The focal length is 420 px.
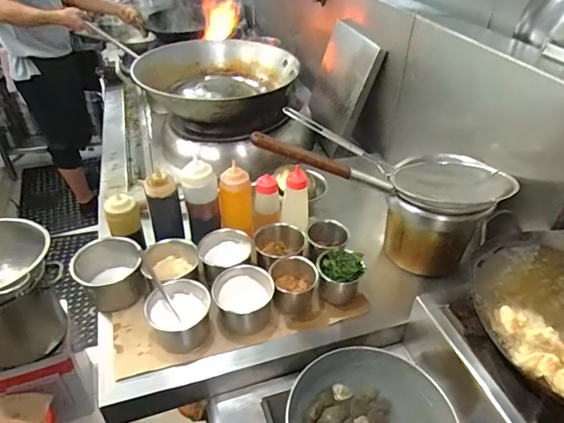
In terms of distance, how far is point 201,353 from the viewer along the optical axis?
80.3 cm

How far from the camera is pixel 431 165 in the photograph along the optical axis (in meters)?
0.967

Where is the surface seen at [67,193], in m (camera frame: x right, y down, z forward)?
(-1.066, -0.087, 2.100)

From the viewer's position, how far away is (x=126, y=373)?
76.4 cm

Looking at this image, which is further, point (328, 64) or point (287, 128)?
point (328, 64)

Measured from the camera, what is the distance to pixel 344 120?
4.598 feet

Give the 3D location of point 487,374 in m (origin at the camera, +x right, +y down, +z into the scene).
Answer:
(0.345, 0.274, 0.712)

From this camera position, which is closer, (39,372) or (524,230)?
(524,230)

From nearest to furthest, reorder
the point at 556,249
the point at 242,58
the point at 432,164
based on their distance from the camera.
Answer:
1. the point at 556,249
2. the point at 432,164
3. the point at 242,58

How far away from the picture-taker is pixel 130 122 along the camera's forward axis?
1600mm

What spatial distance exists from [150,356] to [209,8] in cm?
194.5

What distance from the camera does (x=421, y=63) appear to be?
131.8 centimetres

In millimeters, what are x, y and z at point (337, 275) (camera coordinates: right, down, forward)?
(111, 129, 853)

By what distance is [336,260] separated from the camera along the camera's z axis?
0.881 metres

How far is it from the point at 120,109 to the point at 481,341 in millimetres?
1364

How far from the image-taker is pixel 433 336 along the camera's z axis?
2.955 ft

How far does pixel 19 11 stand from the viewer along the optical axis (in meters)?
1.438

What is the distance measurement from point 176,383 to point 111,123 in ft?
3.715

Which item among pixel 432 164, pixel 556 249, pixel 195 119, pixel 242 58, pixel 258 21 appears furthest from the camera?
pixel 258 21

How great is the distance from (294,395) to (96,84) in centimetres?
184.9

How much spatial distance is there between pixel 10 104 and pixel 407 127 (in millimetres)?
2024

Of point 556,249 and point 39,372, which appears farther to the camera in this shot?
point 39,372

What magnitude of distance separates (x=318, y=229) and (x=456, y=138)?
83.3cm
